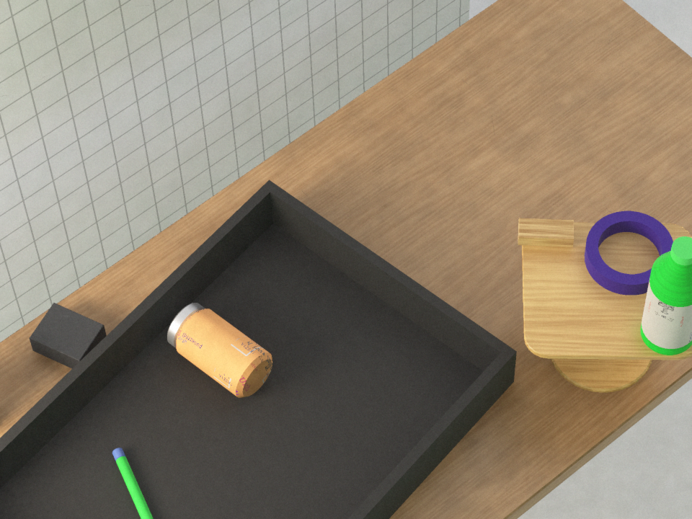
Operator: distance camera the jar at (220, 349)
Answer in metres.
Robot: Around 2.51 meters
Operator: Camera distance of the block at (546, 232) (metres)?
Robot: Around 2.48 meters
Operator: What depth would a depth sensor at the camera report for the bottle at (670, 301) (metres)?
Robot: Around 2.31 meters
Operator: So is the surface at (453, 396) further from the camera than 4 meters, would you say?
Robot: No
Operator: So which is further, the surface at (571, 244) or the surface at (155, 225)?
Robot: The surface at (155, 225)
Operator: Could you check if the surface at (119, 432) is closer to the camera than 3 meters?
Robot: Yes
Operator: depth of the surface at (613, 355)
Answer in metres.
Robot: Around 2.41 meters
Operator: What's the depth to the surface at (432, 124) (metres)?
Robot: Around 2.77 meters
